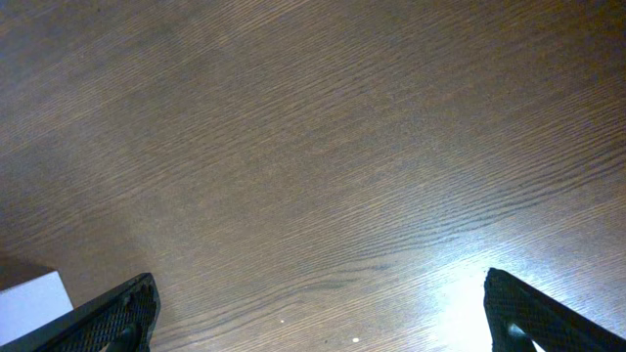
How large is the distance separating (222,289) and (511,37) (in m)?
0.38

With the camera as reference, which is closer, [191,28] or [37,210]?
[191,28]

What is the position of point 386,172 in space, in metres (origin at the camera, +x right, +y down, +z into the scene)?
(0.076, -0.002, 0.315)

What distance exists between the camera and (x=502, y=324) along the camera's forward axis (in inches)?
3.13

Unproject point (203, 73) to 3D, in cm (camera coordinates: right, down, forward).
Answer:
(-10.8, -10.3, 32.1)

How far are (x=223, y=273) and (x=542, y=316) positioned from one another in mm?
310

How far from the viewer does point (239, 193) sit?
326 millimetres

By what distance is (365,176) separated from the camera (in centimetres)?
31.7

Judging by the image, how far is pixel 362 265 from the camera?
323 millimetres

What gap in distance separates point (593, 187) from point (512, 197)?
7.6cm

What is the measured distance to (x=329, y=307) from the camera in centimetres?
32.8

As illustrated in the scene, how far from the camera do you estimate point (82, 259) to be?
34.3 centimetres

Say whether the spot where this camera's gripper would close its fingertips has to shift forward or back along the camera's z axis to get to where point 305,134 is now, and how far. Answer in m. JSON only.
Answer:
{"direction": "forward", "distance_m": 0.223}

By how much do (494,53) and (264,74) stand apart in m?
0.22

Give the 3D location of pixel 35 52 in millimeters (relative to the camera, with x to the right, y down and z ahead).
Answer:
(-289, -129, 332)

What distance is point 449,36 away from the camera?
303mm

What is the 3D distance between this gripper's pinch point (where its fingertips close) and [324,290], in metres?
0.25

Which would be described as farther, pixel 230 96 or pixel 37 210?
pixel 37 210

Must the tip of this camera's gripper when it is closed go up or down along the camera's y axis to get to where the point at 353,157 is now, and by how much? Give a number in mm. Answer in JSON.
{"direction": "up", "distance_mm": 52}

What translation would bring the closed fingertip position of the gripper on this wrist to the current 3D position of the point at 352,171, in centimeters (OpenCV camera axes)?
(4.3, -3.8, 22.3)

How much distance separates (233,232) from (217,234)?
0.02 metres

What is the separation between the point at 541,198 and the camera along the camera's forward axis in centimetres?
30.7

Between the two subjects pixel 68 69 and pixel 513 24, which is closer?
pixel 513 24

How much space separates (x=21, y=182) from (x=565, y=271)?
575 mm

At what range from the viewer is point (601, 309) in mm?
310
